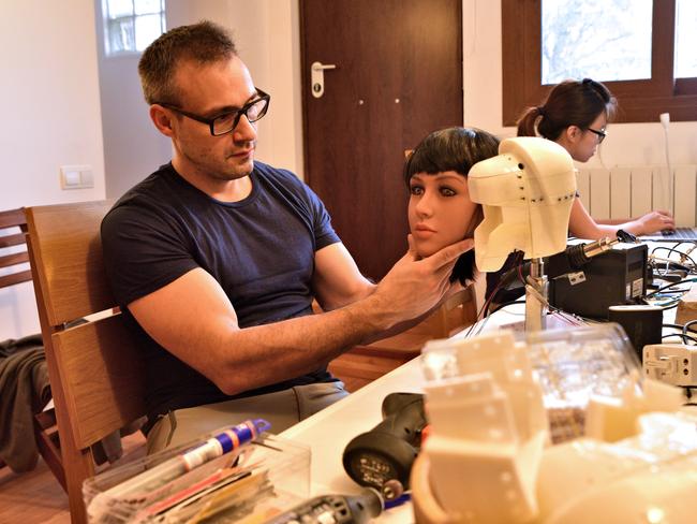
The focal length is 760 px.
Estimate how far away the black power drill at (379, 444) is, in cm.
80.2
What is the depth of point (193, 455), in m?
0.700
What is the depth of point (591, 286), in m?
1.543
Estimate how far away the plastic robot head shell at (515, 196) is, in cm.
108.4
